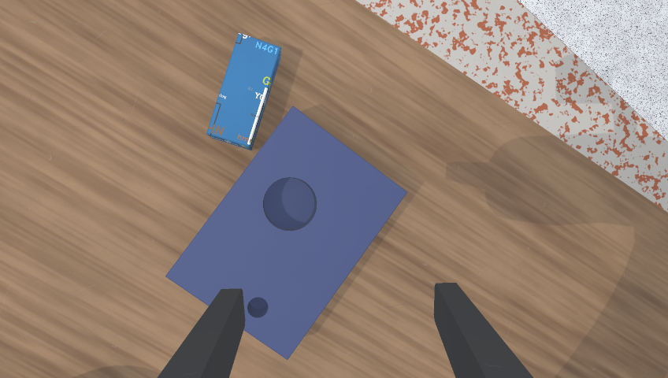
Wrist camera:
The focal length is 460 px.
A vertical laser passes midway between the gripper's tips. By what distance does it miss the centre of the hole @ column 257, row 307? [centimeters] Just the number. 5.9
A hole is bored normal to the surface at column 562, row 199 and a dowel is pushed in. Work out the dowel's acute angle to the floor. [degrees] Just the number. 90
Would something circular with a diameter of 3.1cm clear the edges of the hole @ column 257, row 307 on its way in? no
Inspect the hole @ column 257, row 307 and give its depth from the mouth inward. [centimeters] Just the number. 2.3
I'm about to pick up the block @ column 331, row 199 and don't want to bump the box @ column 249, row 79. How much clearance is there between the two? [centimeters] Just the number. 0.8
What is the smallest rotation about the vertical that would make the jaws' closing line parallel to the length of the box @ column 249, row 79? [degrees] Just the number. 71
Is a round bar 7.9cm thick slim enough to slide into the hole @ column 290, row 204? no
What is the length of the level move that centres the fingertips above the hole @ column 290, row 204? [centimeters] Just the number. 2.3
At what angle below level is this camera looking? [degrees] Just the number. 83
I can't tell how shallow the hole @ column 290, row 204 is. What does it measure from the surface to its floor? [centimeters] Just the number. 2.2
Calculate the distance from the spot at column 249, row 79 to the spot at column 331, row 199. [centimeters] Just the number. 10.3
